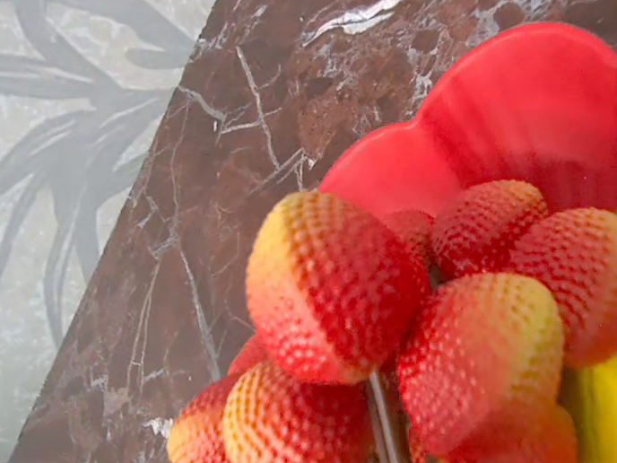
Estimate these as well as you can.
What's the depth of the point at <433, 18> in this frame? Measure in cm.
33.2 cm.
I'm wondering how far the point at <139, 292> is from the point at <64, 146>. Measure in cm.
19.6 cm.
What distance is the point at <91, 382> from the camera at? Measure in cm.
53.1 cm.
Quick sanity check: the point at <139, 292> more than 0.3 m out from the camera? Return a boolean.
True
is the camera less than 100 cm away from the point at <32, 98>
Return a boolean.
True
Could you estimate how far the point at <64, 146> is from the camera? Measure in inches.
25.0 in.
